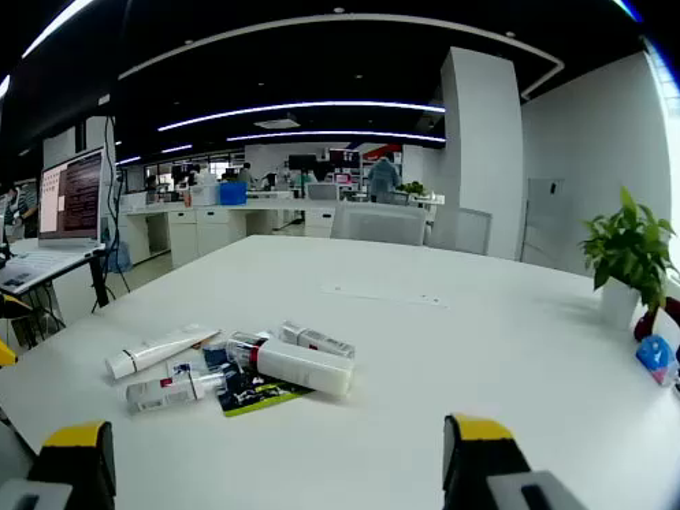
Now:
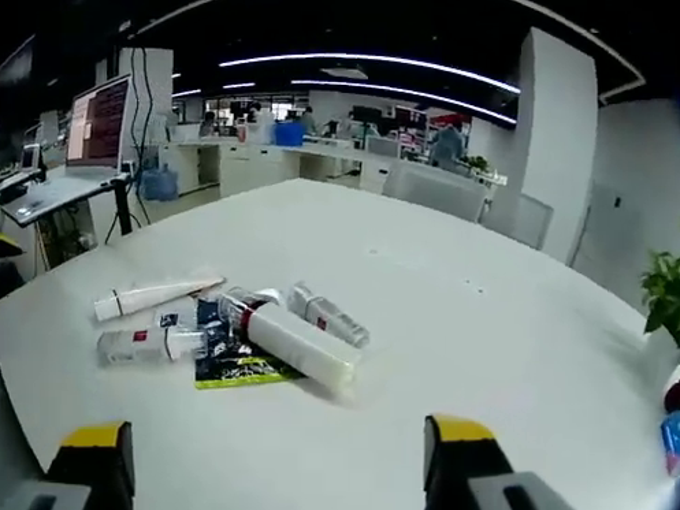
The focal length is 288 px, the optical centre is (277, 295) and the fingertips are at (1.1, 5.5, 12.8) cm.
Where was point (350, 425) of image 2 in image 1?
[359, 421]
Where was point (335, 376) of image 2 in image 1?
[339, 384]
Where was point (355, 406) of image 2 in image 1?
[359, 405]
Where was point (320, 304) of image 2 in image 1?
[308, 334]
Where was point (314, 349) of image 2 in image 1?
[317, 366]
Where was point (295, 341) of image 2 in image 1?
[300, 363]
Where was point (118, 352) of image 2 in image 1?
[147, 399]
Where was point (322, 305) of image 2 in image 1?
[310, 335]
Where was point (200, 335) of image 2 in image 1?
[219, 375]
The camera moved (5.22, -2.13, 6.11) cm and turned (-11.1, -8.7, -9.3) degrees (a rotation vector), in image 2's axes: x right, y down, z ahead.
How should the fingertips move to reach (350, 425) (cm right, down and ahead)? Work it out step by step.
Match in image 1: (359, 421)
Lens distortion: noticeable, but triangulation still works here
Corrected for the turn = (359, 421) rotated by (11.1, 8.7, 9.3) degrees = (384, 378)
Shift in y = 378 - 425 = -47 px
Pixels from centre = 378 - 295 = 83 px
Depth = (focal length * move down - pixels from centre * move ahead) / shift = (288 * (-2.13) - 83 * 6.11) / (-47) = (-613.44 - 507.13) / (-47) = -1120.57 / (-47) = 23.8 cm
Right of the camera ~ 6.7 cm
Down from the camera ~ 12.0 cm
From the fingertips = (right, down, depth) - fingertips = (6.7, 12.0, 23.8) - (1.1, 5.5, 12.8) = (5.6, 6.5, 11.0) cm
Between the fingers? no
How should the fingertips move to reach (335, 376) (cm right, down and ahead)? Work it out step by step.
Match in image 1: (339, 384)
Lens distortion: small
Corrected for the turn = (339, 384) rotated by (11.1, 8.7, 9.3) degrees = (372, 340)
Shift in x = 372 - 335 = 37 px
Pixels from centre = 372 - 277 = 95 px
Depth = (focal length * move right - pixels from centre * move ahead) / shift = (288 * 5.22 - 95 * 6.11) / 37 = (1503.36 - 580.45) / 37 = 922.91 / 37 = 24.9 cm
Right of the camera ~ 5.2 cm
Down from the camera ~ 7.4 cm
From the fingertips = (right, down, depth) - fingertips = (5.2, 7.4, 24.9) - (1.1, 5.5, 12.8) = (4.1, 1.9, 12.1) cm
Between the fingers? no
